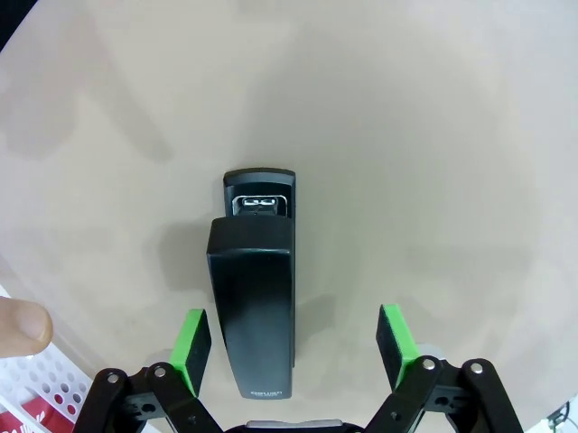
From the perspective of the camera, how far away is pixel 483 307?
183mm

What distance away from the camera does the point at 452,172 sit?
0.149 m

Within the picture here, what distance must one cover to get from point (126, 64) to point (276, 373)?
15.7 cm

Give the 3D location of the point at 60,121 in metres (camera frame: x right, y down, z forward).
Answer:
(-0.116, -0.051, 0.132)

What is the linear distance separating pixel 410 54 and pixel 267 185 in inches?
3.48

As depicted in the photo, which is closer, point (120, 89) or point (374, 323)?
point (120, 89)

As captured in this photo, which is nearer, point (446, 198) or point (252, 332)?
point (252, 332)

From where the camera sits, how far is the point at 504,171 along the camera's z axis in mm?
149

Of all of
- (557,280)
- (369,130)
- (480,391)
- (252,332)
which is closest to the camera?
(480,391)

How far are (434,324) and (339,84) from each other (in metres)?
0.152

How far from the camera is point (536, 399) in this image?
0.794ft

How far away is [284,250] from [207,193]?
67 millimetres

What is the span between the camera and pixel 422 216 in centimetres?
15.7

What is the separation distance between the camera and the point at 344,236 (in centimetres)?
16.1

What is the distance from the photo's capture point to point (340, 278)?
17.0 centimetres

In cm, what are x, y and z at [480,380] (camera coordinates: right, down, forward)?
(5.9, 4.9, 8.2)

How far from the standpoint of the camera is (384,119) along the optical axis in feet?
0.456
